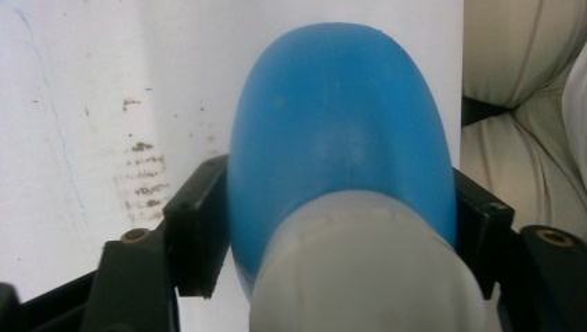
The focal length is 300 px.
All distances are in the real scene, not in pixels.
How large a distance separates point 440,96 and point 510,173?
20.6 centimetres

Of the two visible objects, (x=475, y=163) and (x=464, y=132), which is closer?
(x=475, y=163)

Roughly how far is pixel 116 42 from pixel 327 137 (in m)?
0.208

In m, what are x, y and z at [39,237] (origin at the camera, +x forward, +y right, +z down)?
(0.250, -0.213, 0.060)

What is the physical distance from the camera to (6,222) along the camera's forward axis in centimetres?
24.8

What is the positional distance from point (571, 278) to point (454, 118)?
178 millimetres

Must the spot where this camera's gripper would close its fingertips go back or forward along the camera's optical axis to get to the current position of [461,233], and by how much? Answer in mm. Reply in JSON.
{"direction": "back", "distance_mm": 30}

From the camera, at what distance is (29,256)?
0.255 meters

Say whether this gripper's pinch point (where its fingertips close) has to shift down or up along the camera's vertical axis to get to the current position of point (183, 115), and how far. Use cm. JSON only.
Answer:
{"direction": "up", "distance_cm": 4.5}

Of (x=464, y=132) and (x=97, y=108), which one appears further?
(x=464, y=132)

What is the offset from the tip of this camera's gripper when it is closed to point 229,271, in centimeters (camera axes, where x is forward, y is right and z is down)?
(13.8, -6.4, 8.1)

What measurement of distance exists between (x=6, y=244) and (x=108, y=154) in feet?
0.415

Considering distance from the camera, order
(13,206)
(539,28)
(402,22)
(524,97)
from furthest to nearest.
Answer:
(524,97) → (539,28) → (13,206) → (402,22)

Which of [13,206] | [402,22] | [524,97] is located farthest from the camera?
[524,97]

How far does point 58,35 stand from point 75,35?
0.012 meters

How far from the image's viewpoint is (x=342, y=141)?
0.245 ft

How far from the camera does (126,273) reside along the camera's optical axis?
0.205ft

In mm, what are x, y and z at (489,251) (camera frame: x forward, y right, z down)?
(78, 51, 22)

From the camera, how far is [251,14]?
0.205 metres

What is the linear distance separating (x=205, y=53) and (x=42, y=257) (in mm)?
224

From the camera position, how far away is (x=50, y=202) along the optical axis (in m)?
0.242

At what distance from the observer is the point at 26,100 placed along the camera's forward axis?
22.4cm

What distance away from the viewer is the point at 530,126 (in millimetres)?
353

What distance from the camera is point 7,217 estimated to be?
247 mm

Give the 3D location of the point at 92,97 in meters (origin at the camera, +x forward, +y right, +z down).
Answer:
(0.222, -0.150, -0.051)

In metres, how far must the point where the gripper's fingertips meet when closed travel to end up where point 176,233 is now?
0.055

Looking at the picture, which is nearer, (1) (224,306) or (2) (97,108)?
(2) (97,108)
